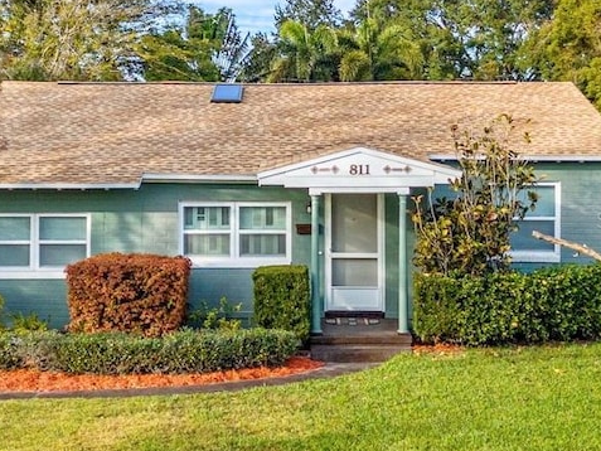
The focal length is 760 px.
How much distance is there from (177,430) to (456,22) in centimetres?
3561

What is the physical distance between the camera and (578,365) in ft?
33.3

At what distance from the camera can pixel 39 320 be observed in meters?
12.9

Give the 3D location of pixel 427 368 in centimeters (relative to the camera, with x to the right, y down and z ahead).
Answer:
(168, 189, 1014)

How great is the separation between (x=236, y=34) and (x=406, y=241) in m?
29.8

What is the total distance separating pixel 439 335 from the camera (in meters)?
11.6

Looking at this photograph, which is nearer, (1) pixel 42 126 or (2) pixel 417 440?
(2) pixel 417 440

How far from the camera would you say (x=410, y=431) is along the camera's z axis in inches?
291

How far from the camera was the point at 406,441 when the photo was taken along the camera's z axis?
7.07 metres

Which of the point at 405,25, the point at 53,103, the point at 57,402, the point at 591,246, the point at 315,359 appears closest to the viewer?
the point at 57,402

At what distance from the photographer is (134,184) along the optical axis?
1248cm

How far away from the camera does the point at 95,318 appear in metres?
11.3

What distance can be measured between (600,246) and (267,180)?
19.9 feet

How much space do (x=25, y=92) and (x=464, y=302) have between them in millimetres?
10827

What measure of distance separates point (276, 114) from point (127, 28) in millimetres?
19590

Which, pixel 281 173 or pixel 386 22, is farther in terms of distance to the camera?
pixel 386 22

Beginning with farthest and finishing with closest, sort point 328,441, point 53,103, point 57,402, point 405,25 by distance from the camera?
1. point 405,25
2. point 53,103
3. point 57,402
4. point 328,441

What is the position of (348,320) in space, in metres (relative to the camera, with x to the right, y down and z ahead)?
(0.83, 1.64, 13.24)

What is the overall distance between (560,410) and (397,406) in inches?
66.3

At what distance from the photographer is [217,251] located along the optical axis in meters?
13.3

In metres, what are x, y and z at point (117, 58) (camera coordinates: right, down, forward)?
(-7.72, -7.06, 32.16)

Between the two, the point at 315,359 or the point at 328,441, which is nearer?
the point at 328,441

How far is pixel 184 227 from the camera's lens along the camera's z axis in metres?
13.2
